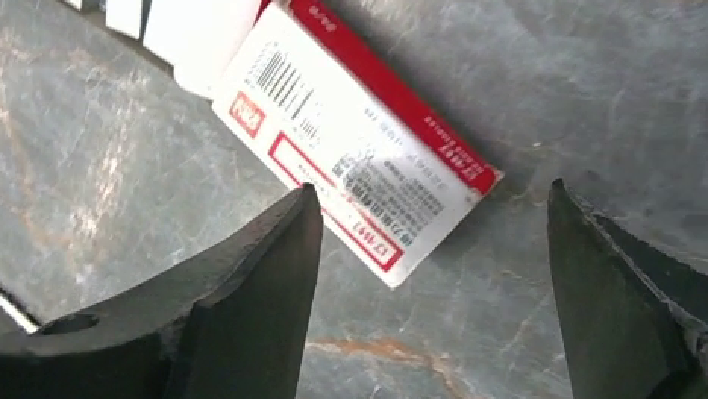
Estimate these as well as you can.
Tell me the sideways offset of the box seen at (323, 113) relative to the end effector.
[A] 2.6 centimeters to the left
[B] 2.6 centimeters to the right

[A] 2.6 centimeters to the left

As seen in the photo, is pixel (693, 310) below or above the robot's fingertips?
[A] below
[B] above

[A] below

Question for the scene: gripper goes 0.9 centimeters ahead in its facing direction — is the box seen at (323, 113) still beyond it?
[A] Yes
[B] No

[A] Yes

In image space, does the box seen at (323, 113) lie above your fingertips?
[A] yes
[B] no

[A] yes

